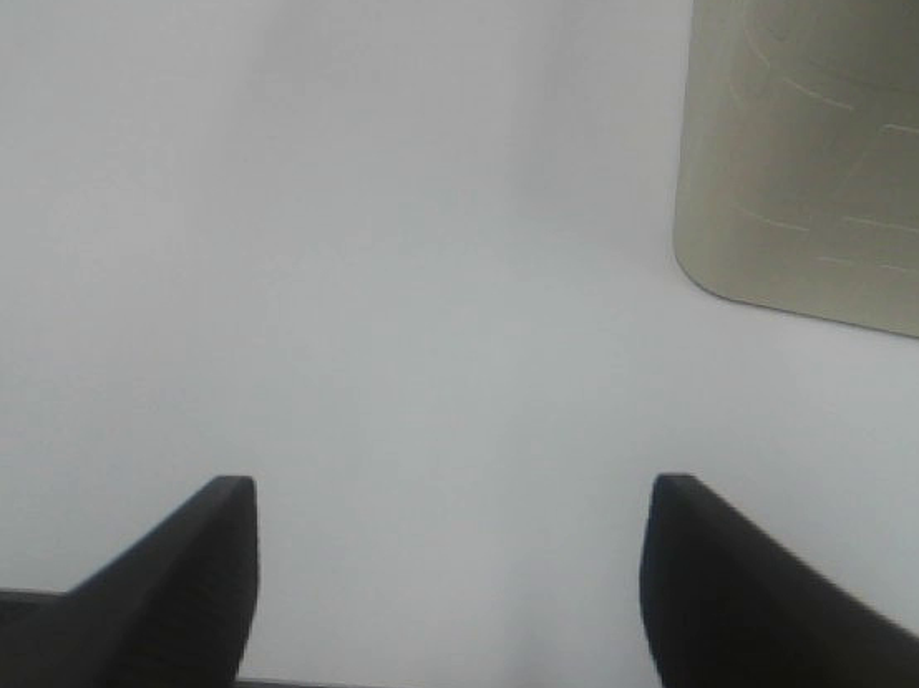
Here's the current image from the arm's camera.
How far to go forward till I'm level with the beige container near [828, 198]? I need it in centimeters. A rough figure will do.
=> 20cm.
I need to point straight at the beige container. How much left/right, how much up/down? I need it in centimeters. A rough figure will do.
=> Right 15cm and up 0cm.
